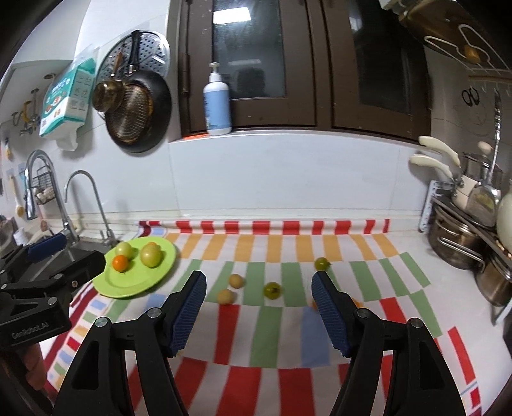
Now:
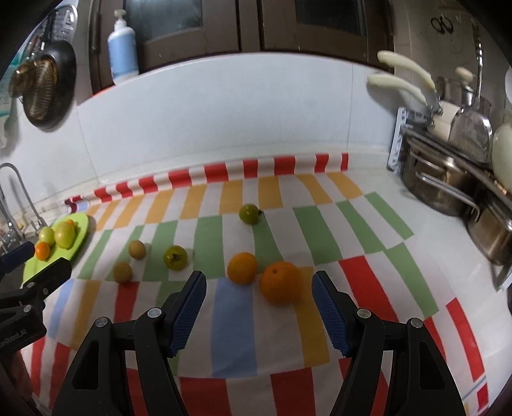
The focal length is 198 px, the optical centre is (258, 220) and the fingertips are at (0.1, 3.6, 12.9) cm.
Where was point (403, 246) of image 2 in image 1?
[422, 292]
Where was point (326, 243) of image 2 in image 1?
[371, 287]
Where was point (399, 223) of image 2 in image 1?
[421, 276]
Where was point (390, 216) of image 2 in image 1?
[415, 271]
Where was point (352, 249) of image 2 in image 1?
[388, 292]
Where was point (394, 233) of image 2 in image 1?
[416, 283]
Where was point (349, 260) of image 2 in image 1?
[385, 300]
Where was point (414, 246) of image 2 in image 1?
[431, 292]
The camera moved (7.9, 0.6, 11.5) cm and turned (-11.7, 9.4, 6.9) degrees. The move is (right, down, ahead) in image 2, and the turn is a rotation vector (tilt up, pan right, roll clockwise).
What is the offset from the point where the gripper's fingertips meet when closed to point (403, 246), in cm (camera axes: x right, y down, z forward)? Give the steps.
In image 1: (422, 292)
Lens distortion: too large to triangulate
Depth by eye ≈ 21.4 cm
Right of the camera ≈ 19.6 cm
Down from the camera ≈ 3.6 cm
From the fingertips = (right, down, depth) − fingertips = (19.6, 3.6, 21.4) − (0.1, 3.6, 12.9) = (19.5, 0.0, 8.5) cm
Between the fingers? no
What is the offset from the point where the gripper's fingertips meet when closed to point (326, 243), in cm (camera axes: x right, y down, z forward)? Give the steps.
In image 1: (371, 287)
Lens distortion: too large to triangulate
Depth by eye ≈ 24.4 cm
Right of the camera ≈ 8.8 cm
Down from the camera ≈ 2.9 cm
From the fingertips = (right, down, depth) − fingertips = (8.8, 2.9, 24.4) − (0.1, 3.6, 12.9) = (8.7, -0.7, 11.5) cm
Between the fingers? no
